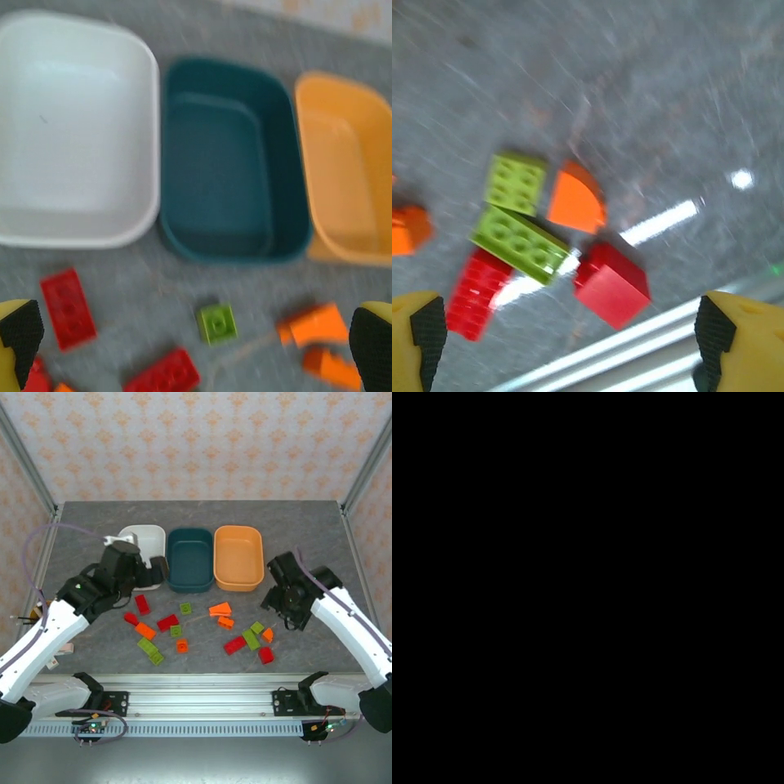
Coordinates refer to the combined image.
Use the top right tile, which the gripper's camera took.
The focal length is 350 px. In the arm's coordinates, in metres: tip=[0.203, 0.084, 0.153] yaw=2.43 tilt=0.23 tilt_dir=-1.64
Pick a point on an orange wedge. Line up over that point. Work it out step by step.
Orange wedge: pixel (575, 199)
Spot straight below the gripper: (600, 172)
Gap right in the image ≈ -0.013 m
Gap up in the image ≈ -0.008 m
Image right, in the arm's axes = (cos(yaw), sin(yaw)) = (cos(2.43), sin(2.43)) = (-0.757, 0.653)
Image up, in the arm's axes = (-sin(yaw), cos(yaw)) = (-0.653, -0.757)
Move = gap right × image right + gap up × image up = -0.013 × (-0.757, 0.653) + (-0.008) × (-0.653, -0.757) = (0.015, -0.002) m
New position = tip + move = (0.203, 0.084) + (0.015, -0.002) = (0.218, 0.082) m
Distance to move = √(0.015² + (-0.002)²) = 0.015 m
Lined up before moving (within 0.02 m)? 0.015 < 0.02, so yes
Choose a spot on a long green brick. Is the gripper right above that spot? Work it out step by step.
Long green brick: pixel (518, 245)
Spot straight below the gripper: (600, 172)
Gap right in the image ≈ -0.054 m
Gap up in the image ≈ -0.051 m
Image right, in the arm's axes = (cos(yaw), sin(yaw)) = (cos(2.43), sin(2.43)) = (-0.757, 0.653)
Image up, in the arm's axes = (-sin(yaw), cos(yaw)) = (-0.653, -0.757)
Move = gap right × image right + gap up × image up = -0.054 × (-0.757, 0.653) + (-0.051) × (-0.653, -0.757) = (0.074, 0.003) m
New position = tip + move = (0.203, 0.084) + (0.074, 0.003) = (0.277, 0.087) m
Distance to move = √(0.074² + 0.003²) = 0.074 m
Lined up (within 0.02 m)? 0.074 ≥ 0.02, so no
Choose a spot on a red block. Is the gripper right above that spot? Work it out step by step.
Red block: pixel (611, 283)
Spot straight below the gripper: (600, 172)
Gap right in the image ≈ 0.010 m
Gap up in the image ≈ -0.063 m
Image right, in the arm's axes = (cos(yaw), sin(yaw)) = (cos(2.43), sin(2.43)) = (-0.757, 0.653)
Image up, in the arm's axes = (-sin(yaw), cos(yaw)) = (-0.653, -0.757)
Move = gap right × image right + gap up × image up = 0.010 × (-0.757, 0.653) + (-0.063) × (-0.653, -0.757) = (0.034, 0.054) m
New position = tip + move = (0.203, 0.084) + (0.034, 0.054) = (0.237, 0.138) m
Distance to move = √(0.034² + 0.054²) = 0.064 m
Lined up (within 0.02 m)? 0.064 ≥ 0.02, so no
